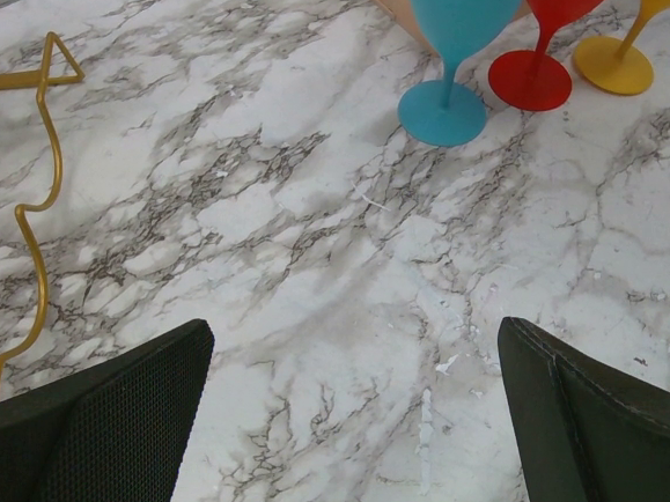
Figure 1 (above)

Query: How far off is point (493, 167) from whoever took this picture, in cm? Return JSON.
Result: {"answer_cm": 39.2}
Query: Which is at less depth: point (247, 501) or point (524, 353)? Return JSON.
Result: {"answer": "point (524, 353)"}
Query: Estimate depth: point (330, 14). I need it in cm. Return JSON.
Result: {"answer_cm": 49.2}
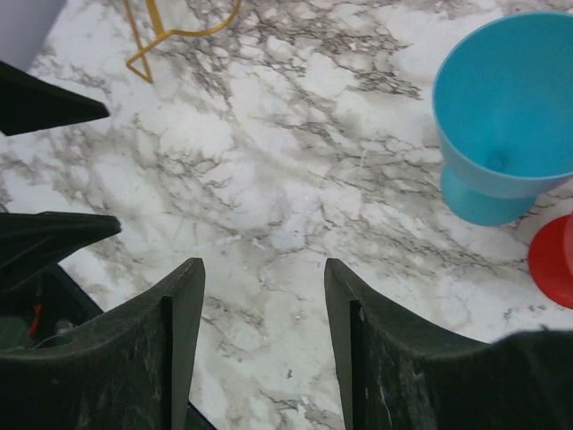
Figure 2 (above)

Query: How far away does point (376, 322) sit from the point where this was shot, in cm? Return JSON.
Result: {"answer_cm": 8.4}
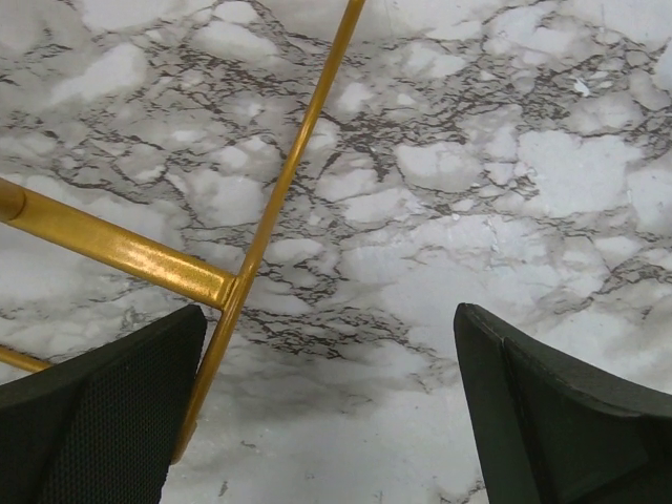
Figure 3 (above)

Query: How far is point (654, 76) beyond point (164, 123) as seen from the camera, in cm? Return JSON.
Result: {"answer_cm": 3.1}
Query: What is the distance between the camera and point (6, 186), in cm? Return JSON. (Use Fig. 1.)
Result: {"answer_cm": 40.3}
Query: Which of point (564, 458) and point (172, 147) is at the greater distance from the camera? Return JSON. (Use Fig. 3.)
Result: {"answer": "point (172, 147)"}
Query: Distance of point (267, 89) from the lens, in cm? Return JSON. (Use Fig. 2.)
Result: {"answer_cm": 42.6}
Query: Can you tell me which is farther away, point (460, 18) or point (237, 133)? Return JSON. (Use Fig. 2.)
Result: {"answer": "point (237, 133)"}
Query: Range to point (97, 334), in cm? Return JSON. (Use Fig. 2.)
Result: {"answer_cm": 7.7}
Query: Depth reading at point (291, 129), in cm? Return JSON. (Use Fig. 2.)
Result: {"answer_cm": 40.7}
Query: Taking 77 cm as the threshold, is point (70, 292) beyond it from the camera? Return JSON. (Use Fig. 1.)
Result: {"answer": false}
